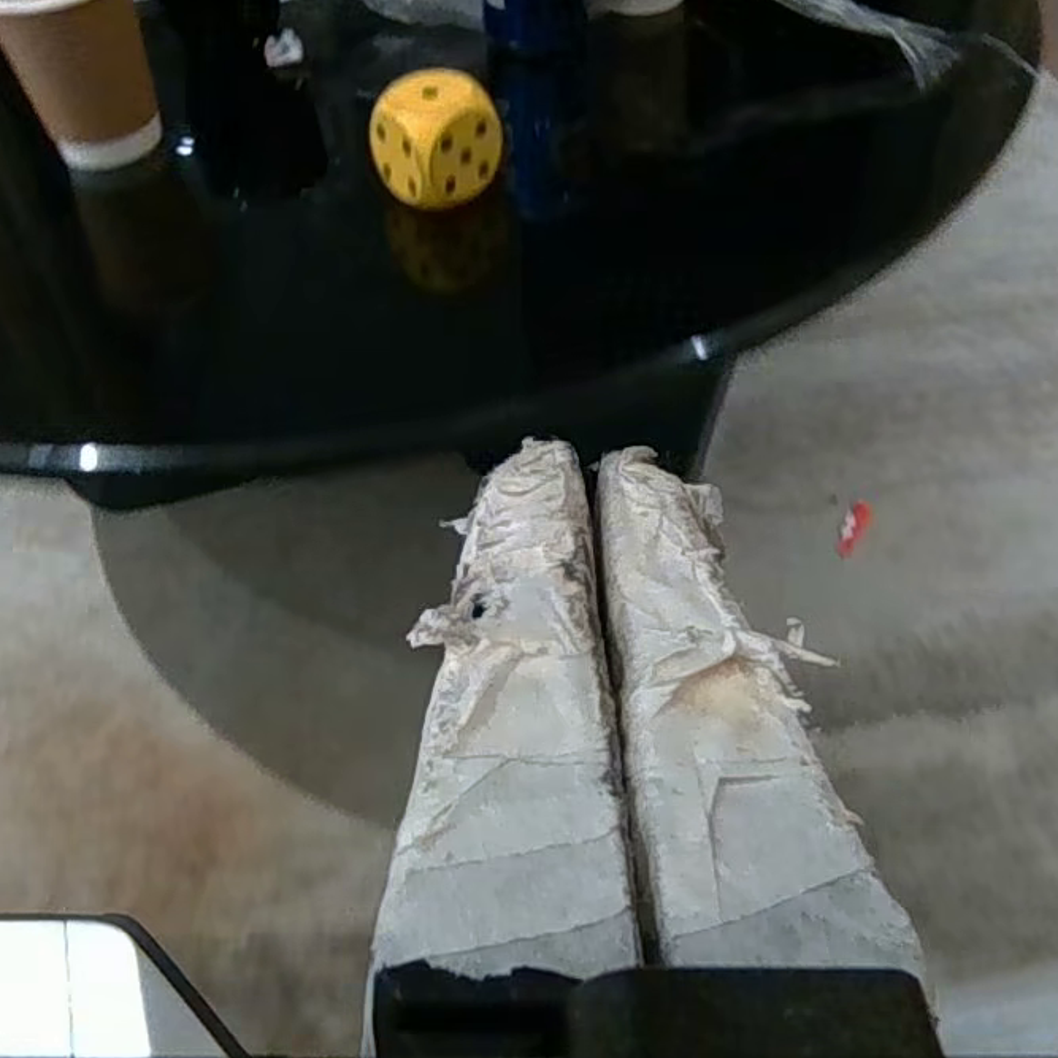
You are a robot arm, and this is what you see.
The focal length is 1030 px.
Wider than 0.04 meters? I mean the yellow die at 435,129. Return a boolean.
True
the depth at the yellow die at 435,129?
482 millimeters
